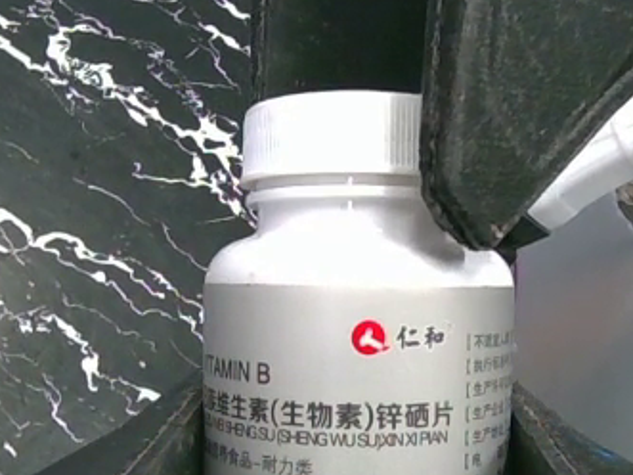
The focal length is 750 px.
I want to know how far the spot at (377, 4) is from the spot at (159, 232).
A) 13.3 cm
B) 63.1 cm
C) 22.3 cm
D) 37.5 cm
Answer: D)
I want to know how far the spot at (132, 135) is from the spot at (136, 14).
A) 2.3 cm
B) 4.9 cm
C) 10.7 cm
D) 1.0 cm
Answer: C)
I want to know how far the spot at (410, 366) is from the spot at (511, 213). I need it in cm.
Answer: 2.5 cm.
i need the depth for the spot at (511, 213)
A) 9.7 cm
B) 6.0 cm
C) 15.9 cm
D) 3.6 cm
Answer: A)
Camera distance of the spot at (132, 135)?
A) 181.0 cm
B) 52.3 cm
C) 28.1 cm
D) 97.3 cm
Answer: B)
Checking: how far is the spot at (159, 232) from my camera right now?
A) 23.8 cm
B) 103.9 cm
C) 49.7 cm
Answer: C)
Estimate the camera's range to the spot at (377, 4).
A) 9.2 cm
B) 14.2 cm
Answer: B)
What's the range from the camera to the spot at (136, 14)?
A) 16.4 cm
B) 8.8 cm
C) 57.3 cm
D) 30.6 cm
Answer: C)
